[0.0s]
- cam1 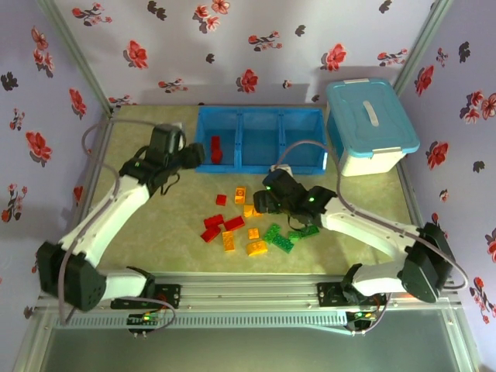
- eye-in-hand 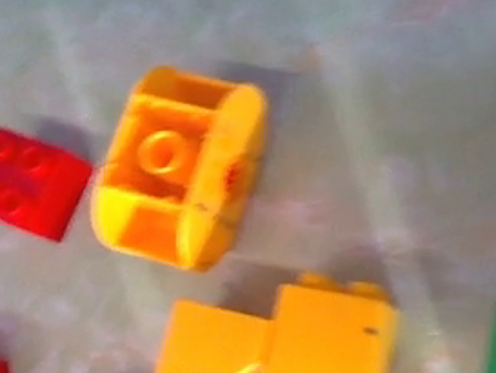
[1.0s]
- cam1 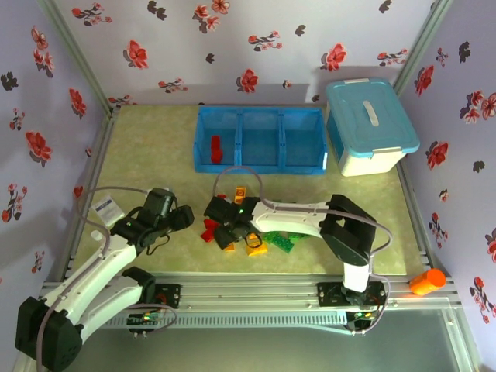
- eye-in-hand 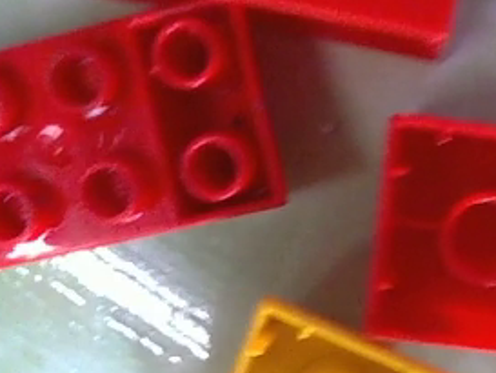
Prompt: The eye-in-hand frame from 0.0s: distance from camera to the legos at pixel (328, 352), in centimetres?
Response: 20.0 cm.

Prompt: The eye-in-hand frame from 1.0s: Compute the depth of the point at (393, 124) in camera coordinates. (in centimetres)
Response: 9.4 cm.

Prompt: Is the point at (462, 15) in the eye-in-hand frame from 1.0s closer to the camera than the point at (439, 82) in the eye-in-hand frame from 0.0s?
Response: Yes.

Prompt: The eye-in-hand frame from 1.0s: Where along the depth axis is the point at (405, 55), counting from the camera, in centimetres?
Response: 11.3 cm.

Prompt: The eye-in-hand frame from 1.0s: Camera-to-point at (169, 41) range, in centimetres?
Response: 10.4 cm.

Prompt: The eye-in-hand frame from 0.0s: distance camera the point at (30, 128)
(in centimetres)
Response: 29.8 cm.

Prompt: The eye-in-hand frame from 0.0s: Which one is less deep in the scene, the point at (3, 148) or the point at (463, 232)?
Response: The point at (463, 232).

